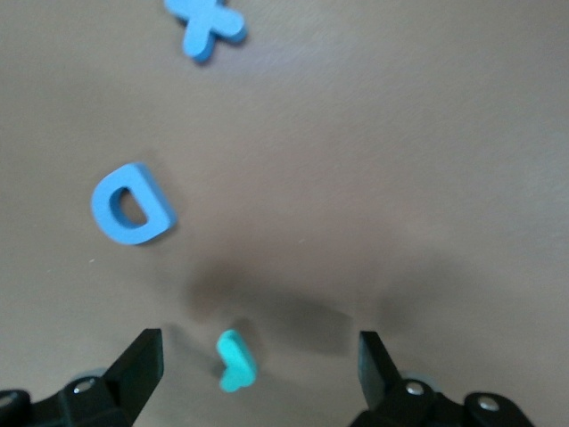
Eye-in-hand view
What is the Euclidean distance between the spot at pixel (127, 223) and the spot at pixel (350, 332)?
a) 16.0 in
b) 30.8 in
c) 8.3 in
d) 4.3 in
d)
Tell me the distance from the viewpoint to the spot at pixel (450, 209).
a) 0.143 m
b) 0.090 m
a)
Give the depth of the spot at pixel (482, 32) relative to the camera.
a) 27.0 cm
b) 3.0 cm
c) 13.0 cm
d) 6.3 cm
c)
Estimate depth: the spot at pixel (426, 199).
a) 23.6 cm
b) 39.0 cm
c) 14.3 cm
c)
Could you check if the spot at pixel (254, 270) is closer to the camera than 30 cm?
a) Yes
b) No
a)
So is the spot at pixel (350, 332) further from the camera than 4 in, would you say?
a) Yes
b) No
a)
